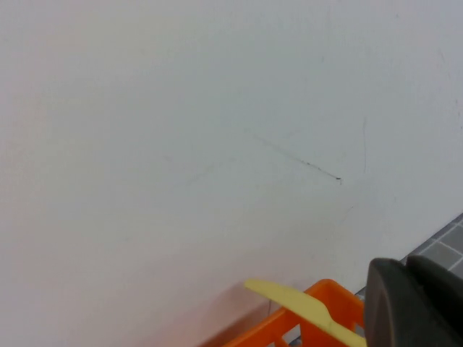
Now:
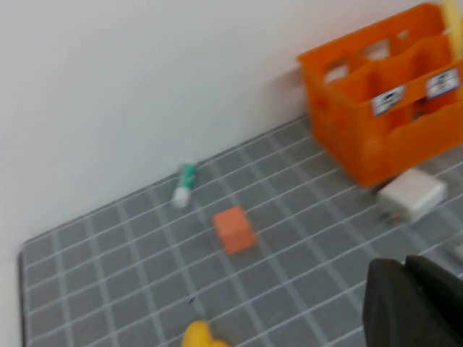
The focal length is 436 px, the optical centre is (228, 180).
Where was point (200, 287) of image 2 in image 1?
out of view
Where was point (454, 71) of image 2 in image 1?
out of view
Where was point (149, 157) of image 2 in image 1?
out of view
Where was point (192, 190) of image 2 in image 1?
out of view
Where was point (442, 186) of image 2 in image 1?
out of view
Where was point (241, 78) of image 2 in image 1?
out of view
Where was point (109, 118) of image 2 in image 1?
out of view
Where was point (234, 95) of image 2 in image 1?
out of view
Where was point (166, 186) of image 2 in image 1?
out of view
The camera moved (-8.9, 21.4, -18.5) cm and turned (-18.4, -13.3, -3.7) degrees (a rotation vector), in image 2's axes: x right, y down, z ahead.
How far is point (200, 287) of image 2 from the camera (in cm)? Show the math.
Match in image 1: out of view, so can't triangulate
Estimated depth ≈ 50.3 cm
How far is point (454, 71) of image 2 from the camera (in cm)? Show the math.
Match in image 1: out of view, so can't triangulate
Estimated depth ≈ 46.6 cm
